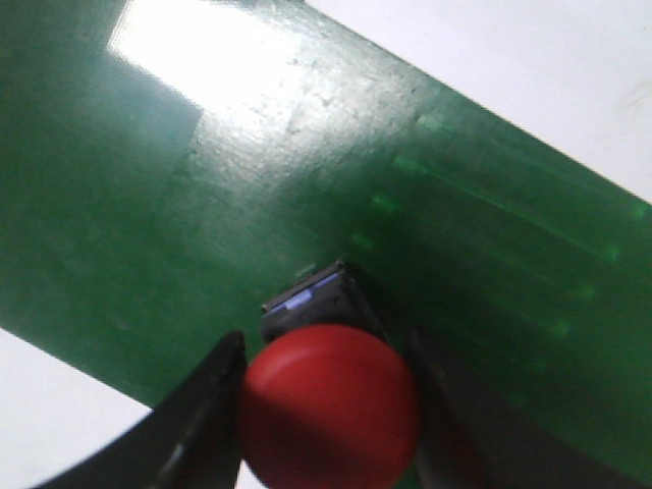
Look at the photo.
When the spot at [469, 188] and the red button seen at [329, 402] are compared by camera distance, the farther is the spot at [469, 188].
The depth of the spot at [60, 328] is 17.6 centimetres.
The distance from the camera to the spot at [596, 365] is 17.5 centimetres.
The distance between the camera and the spot at [37, 256] comes out to 17.3 centimetres.
The spot at [632, 334] sits 17.3 centimetres from the camera.
Measured from the camera, the spot at [438, 215] is 16.9 centimetres away.
The depth of the spot at [102, 195] is 17.0 centimetres.
